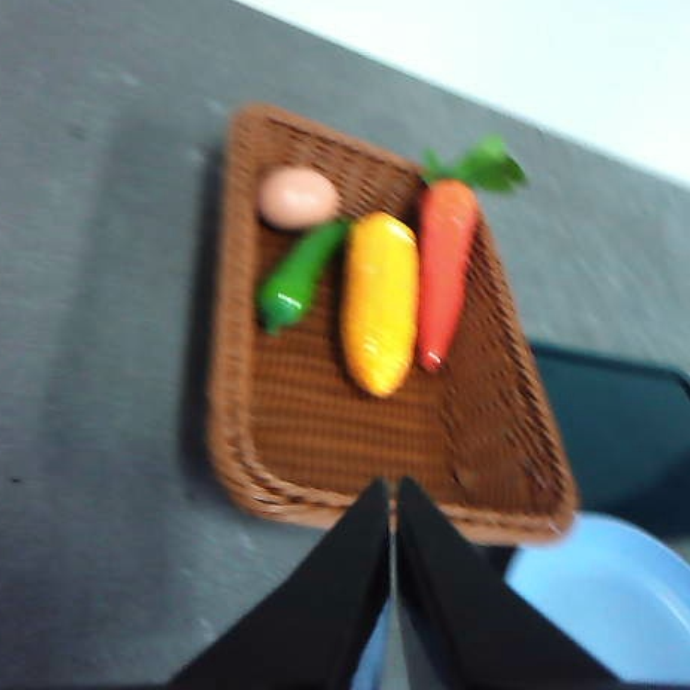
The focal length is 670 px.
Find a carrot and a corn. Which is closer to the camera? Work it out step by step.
Carrot: pixel (449, 213), depth ≈ 47.0 cm
Corn: pixel (379, 296), depth ≈ 39.8 cm
Comparison: 39.8 < 47.0
Closer: corn
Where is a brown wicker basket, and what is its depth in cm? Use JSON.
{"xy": [301, 437], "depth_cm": 36.2}
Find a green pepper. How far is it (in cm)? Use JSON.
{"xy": [284, 296], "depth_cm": 38.1}
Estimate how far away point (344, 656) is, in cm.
7.7
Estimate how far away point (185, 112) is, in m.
0.513
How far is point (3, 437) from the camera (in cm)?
30.1
